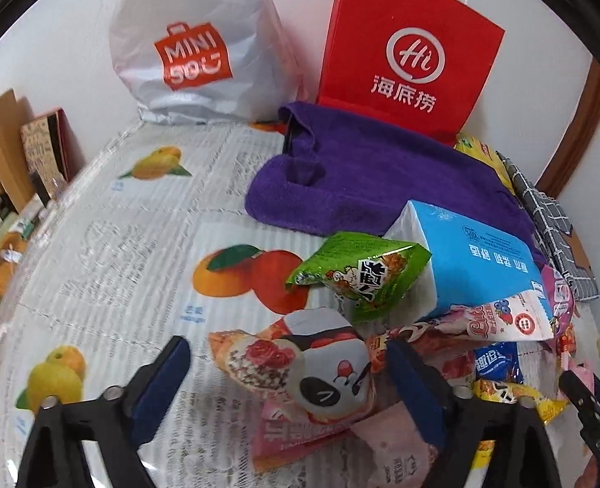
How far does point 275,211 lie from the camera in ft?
0.65

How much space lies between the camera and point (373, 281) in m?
0.14

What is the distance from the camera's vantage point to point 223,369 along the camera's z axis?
0.280ft

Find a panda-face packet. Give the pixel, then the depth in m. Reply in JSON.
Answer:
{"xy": [327, 374], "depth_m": 0.083}

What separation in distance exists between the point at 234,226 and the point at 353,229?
0.10 meters

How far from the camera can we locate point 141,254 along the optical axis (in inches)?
6.70

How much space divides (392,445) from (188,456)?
0.352 feet

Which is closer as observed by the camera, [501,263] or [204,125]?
[501,263]

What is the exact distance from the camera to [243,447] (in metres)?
0.10

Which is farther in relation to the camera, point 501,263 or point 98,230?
point 98,230

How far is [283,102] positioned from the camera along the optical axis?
317 millimetres

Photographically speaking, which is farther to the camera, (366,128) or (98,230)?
(366,128)

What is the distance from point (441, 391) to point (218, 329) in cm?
12.8

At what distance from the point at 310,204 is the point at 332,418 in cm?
14.4

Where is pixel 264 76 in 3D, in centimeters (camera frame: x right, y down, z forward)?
(-4.1, -21.0, 27.1)

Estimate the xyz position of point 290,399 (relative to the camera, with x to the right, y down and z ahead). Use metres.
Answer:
(-0.003, 0.056, 0.081)

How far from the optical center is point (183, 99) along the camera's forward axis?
0.28 metres

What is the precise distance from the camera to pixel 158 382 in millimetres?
68
